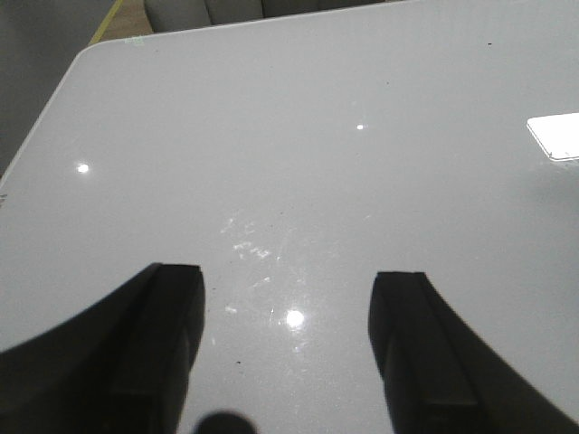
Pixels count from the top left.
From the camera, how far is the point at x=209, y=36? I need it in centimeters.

74.9

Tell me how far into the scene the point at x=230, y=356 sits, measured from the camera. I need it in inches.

13.1

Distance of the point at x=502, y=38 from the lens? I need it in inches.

24.5

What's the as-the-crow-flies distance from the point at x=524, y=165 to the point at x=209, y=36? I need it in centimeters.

53.5

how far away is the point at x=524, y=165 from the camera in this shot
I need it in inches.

17.2

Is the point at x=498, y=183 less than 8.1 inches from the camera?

No.

